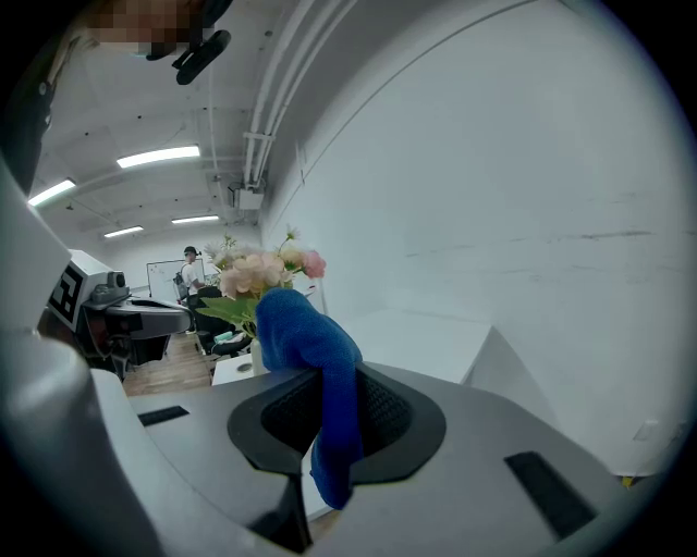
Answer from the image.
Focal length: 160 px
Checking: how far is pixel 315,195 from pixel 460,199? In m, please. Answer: Just about 1.459 m.
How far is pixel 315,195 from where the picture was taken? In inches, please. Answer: Maybe 64.7 in.
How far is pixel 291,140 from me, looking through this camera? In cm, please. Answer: Roughly 205.9 cm from the viewpoint.
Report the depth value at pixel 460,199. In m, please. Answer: Somewhere near 0.568 m.
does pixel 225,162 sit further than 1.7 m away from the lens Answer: yes
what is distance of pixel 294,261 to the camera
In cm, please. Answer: 22.1 cm.
